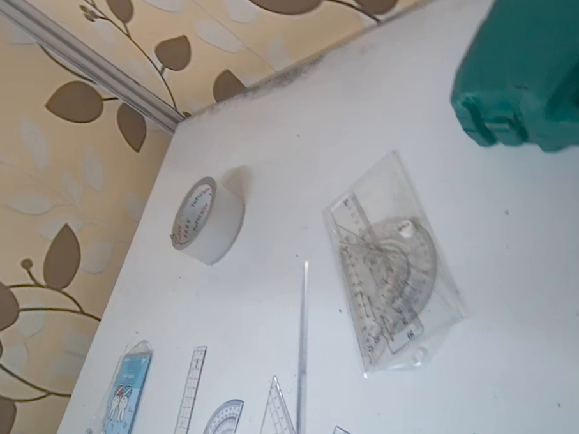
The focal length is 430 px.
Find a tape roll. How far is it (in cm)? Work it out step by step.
Pixel: (213, 209)
Opposite edges: (191, 255), (224, 189)
Apparent span = √((224 − 191)² + (255 − 189)²) = 74 px
Physical span ≈ 8.5 cm
Depth = focal length × physical span ÷ apparent span = 430 × 8.5 ÷ 74 = 49.4 cm
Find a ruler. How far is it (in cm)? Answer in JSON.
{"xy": [200, 350], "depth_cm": 49.2}
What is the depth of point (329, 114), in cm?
46.2
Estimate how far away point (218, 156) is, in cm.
65.3
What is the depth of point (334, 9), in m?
0.51
